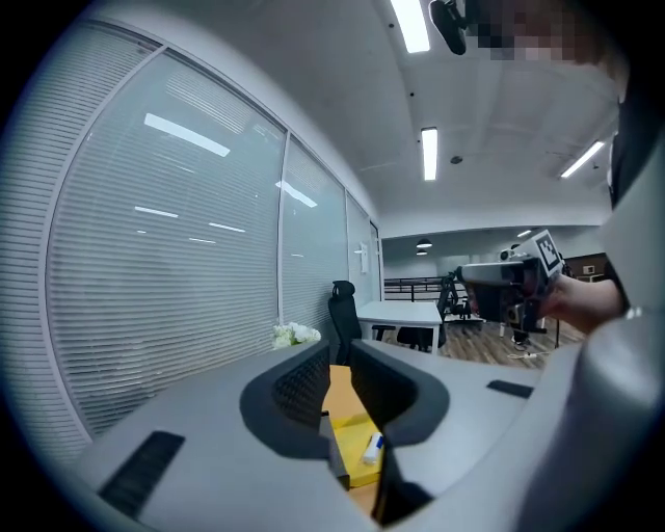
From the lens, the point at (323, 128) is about 1.56 meters away.
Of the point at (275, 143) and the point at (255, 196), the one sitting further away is the point at (275, 143).
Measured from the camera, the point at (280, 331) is 0.45 meters away.
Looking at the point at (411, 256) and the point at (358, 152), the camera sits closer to the point at (358, 152).
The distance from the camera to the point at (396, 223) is 3.67 meters.
